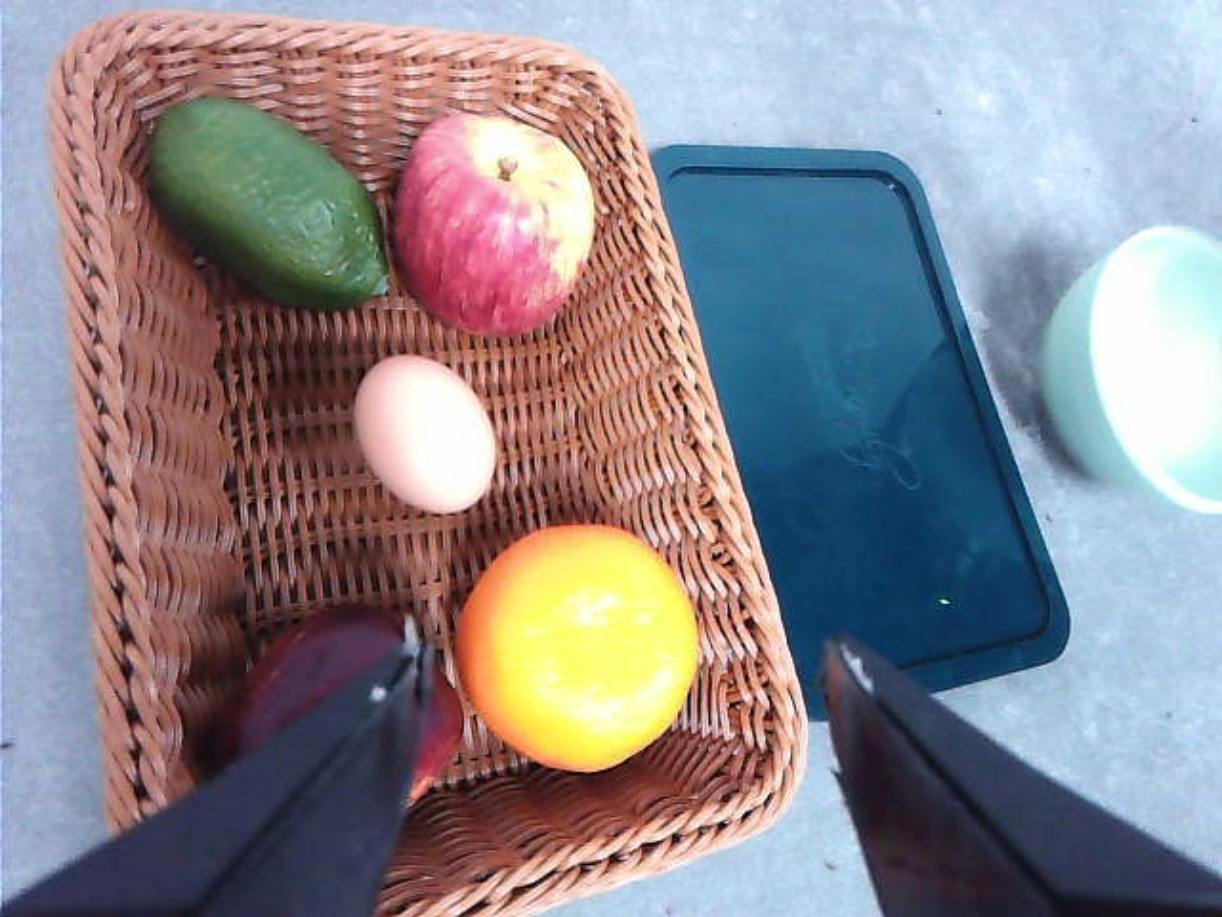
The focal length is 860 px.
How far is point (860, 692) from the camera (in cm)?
10.9
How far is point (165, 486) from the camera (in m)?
0.257
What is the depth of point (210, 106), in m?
0.280
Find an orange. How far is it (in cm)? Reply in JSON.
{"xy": [579, 644], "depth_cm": 26.1}
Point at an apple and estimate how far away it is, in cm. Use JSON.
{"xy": [493, 201], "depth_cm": 28.6}
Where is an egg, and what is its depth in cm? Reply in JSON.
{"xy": [426, 438], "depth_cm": 28.5}
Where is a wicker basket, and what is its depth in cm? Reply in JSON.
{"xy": [235, 507], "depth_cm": 29.5}
